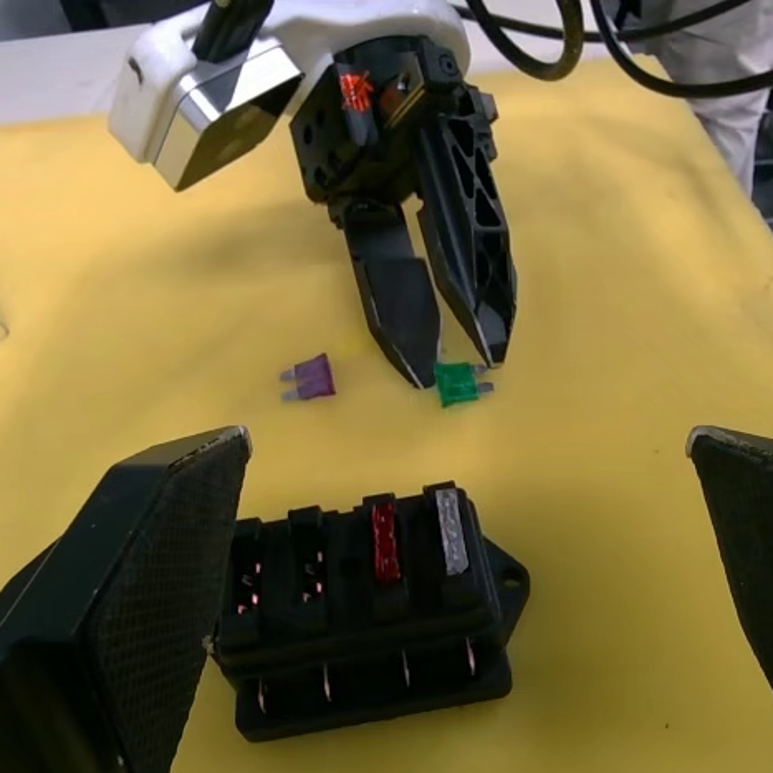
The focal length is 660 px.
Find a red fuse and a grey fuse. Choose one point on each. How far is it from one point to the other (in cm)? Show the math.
Red fuse: pixel (386, 540), depth ≈ 14.7 cm
Grey fuse: pixel (449, 528), depth ≈ 14.7 cm
Gap in the image plane ≈ 1.4 cm
Depth gap = 14.7 - 14.7 = 0.0 cm
Straight-line distance = sqrt(gap in the image plane^2 + depth gap^2) = sqrt(1.4^2 + 0.0^2) = 1.4 cm
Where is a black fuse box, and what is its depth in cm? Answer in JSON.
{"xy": [364, 613], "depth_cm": 14.2}
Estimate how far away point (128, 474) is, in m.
0.075
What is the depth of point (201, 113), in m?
0.184
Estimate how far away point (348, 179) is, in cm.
22.8
